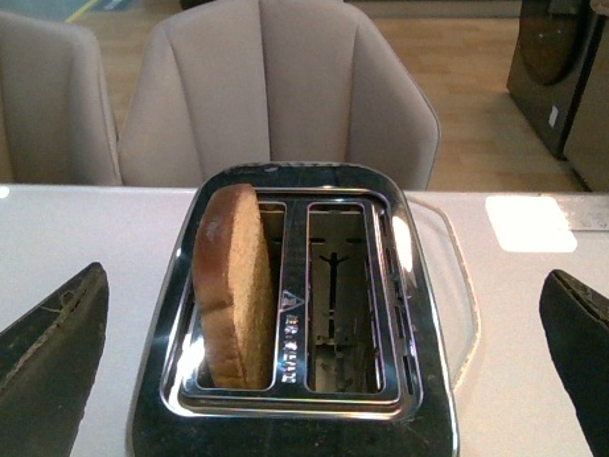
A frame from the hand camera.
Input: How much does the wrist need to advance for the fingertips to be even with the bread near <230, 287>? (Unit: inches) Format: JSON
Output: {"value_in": 4.5}
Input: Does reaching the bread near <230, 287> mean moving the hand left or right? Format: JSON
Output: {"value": "left"}
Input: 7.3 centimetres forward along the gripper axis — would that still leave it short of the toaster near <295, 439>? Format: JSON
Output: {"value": false}
